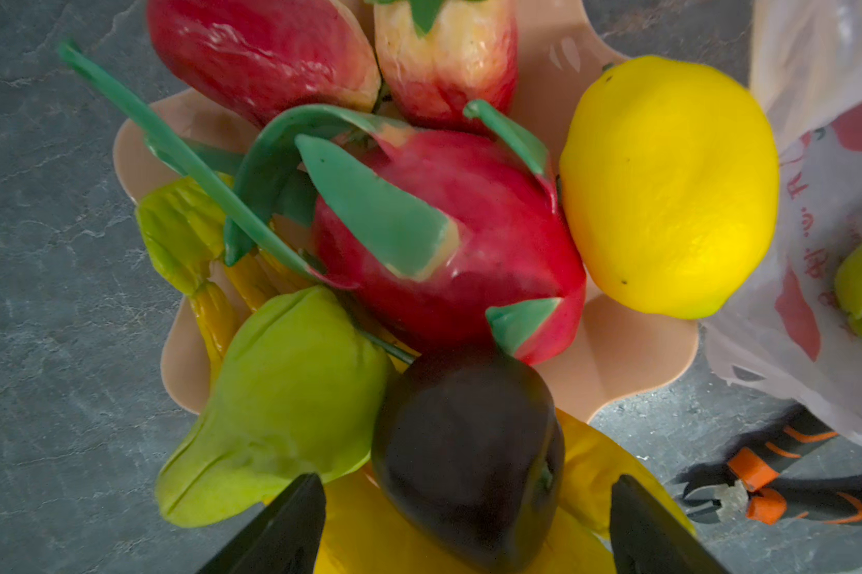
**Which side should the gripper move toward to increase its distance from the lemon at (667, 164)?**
left

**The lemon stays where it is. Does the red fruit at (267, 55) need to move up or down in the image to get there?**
down

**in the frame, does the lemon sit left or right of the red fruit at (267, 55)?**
right

